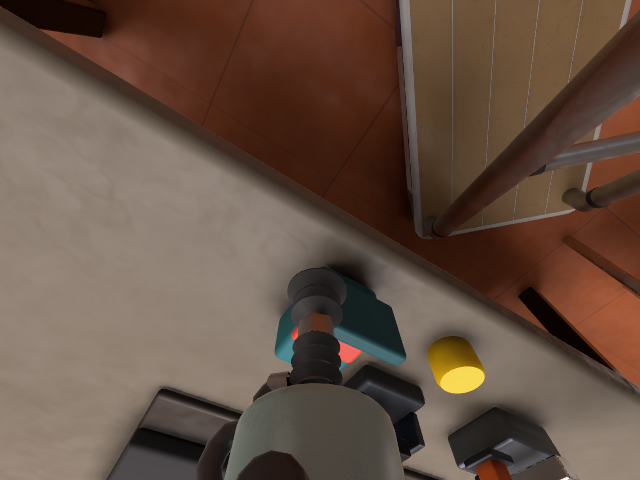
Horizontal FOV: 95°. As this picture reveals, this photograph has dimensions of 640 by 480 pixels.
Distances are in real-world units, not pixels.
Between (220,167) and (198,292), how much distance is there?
5.62 inches

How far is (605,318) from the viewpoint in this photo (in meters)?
1.346

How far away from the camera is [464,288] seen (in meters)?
0.335

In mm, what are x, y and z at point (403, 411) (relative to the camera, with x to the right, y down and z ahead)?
(108, 221, 377)

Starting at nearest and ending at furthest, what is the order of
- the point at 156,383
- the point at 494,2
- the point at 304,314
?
the point at 304,314
the point at 156,383
the point at 494,2

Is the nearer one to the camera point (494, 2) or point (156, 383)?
point (156, 383)

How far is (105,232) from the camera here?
0.277 meters

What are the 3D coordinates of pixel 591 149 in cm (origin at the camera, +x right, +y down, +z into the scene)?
(39.3, -13.1, 42.3)

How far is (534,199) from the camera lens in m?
0.901

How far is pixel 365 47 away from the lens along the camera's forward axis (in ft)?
2.701

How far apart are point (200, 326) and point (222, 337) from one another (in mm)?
29

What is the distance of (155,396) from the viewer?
0.391 m

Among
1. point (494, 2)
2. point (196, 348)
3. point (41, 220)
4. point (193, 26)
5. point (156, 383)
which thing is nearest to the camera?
point (41, 220)

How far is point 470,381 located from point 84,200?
43.0 cm

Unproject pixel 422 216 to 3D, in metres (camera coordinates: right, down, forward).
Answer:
(0.326, -0.075, 0.930)

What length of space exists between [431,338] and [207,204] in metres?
0.291

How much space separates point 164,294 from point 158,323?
0.047m

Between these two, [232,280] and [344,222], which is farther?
[232,280]

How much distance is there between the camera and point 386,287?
0.311m

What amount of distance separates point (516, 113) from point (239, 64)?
777 millimetres

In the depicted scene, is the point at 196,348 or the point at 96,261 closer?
the point at 96,261

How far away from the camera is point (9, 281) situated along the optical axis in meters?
0.306

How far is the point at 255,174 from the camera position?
25.6 cm
